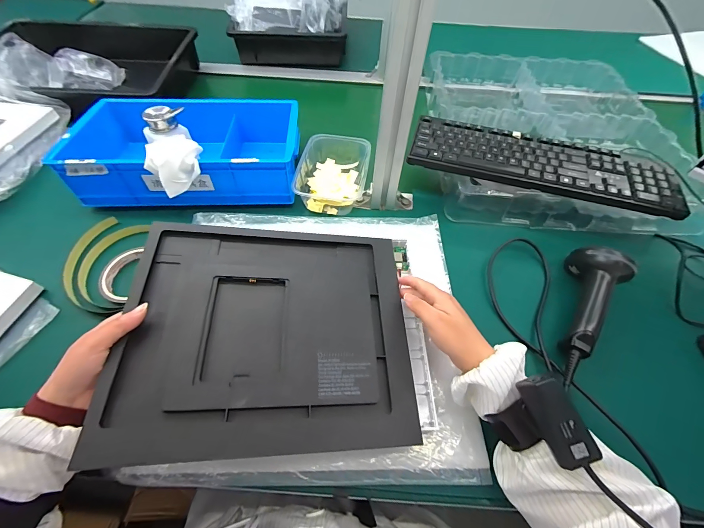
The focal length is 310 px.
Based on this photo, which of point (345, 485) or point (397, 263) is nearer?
point (345, 485)

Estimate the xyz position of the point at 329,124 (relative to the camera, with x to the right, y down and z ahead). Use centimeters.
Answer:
(-6.9, -42.5, 94.3)

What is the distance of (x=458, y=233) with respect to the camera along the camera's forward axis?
50.5 cm

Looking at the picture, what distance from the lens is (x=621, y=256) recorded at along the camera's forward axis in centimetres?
40.3

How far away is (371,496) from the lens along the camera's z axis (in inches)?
12.39

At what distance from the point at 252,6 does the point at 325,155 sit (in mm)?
519

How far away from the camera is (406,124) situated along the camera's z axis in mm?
396

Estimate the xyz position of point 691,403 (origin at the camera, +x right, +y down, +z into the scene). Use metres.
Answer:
(0.434, 0.179, 0.396)

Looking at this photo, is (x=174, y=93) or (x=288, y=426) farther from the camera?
(x=174, y=93)

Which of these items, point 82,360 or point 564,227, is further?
point 564,227

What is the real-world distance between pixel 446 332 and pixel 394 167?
0.26 metres

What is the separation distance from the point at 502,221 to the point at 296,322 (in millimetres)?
379

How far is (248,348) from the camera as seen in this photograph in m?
0.32

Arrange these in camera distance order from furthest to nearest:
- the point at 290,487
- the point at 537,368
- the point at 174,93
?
the point at 174,93, the point at 537,368, the point at 290,487

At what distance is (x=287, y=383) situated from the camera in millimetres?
302

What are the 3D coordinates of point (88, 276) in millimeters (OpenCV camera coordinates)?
(-368, 18, 433)

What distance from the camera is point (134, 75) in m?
0.74

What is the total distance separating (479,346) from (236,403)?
24.0cm

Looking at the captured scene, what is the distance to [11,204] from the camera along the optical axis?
0.50 m

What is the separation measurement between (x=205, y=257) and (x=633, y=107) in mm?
865

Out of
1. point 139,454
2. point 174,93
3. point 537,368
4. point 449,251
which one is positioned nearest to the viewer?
point 139,454

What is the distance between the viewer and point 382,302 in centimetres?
37.3

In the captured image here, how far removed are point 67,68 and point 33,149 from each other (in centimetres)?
23.1
